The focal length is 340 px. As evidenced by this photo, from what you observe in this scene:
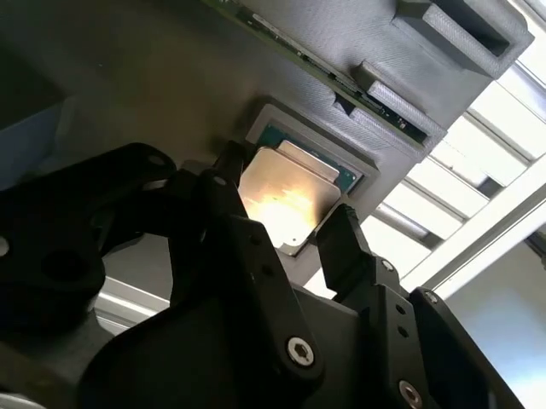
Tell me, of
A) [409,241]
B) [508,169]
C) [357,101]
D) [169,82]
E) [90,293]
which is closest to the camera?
[90,293]

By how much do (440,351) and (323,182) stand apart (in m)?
0.075

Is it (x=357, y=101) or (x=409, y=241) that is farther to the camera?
(x=409, y=241)

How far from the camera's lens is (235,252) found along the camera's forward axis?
79mm

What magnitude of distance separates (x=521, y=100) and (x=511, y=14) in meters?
0.056

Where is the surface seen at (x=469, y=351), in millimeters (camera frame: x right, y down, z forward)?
(53, 40, 90)

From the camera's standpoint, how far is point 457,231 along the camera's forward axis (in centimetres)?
18.4

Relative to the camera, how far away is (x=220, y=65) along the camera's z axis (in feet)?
0.429

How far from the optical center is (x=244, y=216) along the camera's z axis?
3.99 inches

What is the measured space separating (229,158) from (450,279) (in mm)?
155

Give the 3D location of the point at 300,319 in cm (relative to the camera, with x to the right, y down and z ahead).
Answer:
(0.6, 2.4, 6.9)

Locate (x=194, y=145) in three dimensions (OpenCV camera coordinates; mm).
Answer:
(-34, -26, 148)

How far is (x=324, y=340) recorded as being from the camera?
7.7cm

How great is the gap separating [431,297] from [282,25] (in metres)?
0.109

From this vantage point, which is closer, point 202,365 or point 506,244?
point 202,365

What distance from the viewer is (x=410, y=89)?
135 mm

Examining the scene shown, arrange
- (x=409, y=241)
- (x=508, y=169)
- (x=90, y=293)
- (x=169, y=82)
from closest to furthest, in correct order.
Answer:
1. (x=90, y=293)
2. (x=169, y=82)
3. (x=508, y=169)
4. (x=409, y=241)

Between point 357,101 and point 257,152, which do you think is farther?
point 257,152

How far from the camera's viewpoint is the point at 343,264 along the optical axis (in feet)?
0.417

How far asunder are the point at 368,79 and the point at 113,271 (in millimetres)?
163

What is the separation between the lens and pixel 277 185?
14.7 centimetres

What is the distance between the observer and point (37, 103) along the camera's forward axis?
0.413 ft

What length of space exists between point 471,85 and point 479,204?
69mm
